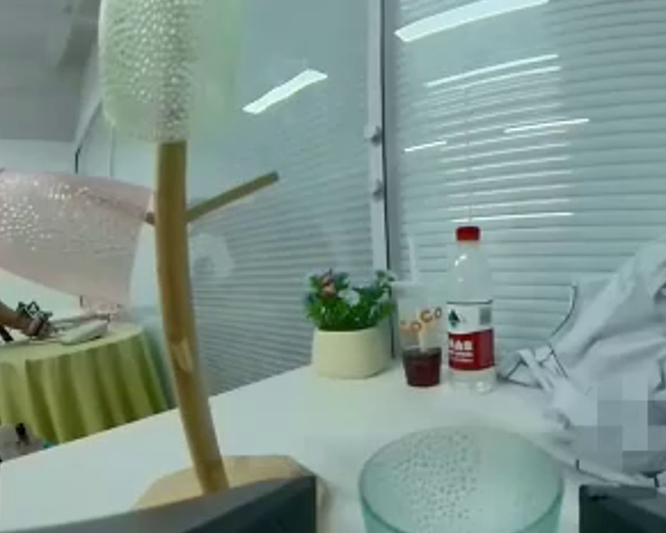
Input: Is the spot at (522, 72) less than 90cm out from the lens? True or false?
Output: true
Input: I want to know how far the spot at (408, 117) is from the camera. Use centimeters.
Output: 60.8cm
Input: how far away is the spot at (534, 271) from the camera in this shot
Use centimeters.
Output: 45.0cm
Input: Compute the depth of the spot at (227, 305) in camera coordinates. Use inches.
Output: 42.9in
